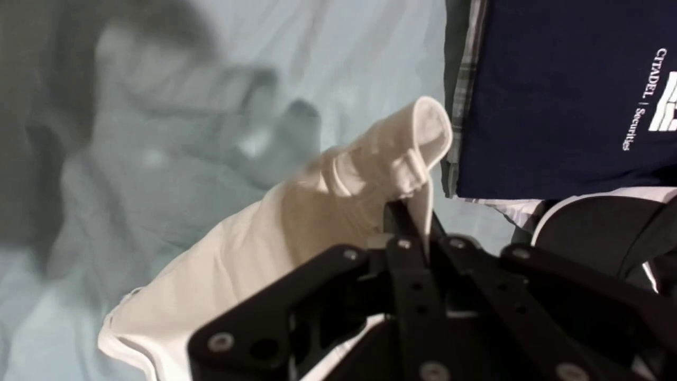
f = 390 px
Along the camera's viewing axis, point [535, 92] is 0.316m out.
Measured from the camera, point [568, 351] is 0.074m away.
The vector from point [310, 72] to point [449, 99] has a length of 0.132m.
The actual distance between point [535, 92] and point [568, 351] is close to 0.290m.
